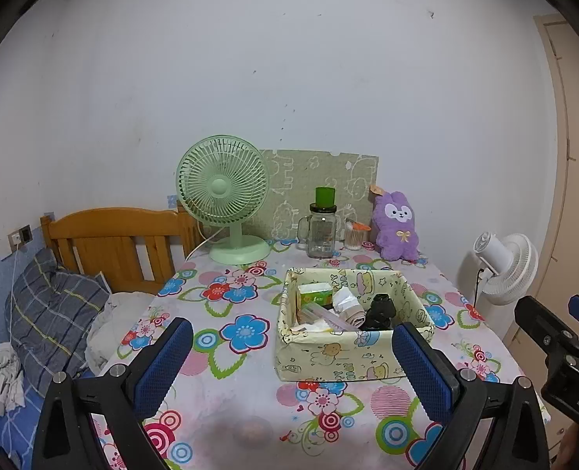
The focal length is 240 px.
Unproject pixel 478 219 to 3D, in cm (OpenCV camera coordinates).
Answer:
(75.2, -7.6, 73.8)

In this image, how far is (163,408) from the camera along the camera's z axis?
21.7cm

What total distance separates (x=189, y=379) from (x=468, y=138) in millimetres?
1034

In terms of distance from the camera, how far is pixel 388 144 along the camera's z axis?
67.2 cm

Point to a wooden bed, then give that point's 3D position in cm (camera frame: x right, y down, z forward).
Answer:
(113, 244), at (-69.2, 2.5, 76.2)

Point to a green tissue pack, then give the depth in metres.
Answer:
(314, 294), 0.358 metres

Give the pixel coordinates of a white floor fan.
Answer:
[507, 267]

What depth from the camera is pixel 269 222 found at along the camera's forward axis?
768 mm

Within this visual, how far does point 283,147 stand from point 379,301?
21.37 inches

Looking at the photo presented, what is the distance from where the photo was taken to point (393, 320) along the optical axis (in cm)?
35.4

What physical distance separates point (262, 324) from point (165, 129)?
2.207ft

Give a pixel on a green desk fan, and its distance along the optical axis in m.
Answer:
[226, 197], 0.508 m

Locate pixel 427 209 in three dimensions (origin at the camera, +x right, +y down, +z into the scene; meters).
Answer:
(0.479, -0.094, 0.737)

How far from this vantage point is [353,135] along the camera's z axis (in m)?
0.669

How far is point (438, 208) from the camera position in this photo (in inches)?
28.92

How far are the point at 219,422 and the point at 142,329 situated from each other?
23.5 cm

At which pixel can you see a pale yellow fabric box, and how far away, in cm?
(347, 353), 24.8 cm

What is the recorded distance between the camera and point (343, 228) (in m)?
0.768

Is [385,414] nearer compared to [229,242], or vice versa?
[385,414]

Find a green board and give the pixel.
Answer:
(320, 182)

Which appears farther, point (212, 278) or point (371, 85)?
point (371, 85)

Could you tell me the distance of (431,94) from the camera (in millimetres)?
601

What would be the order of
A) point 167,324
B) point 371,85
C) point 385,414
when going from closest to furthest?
point 385,414 < point 167,324 < point 371,85
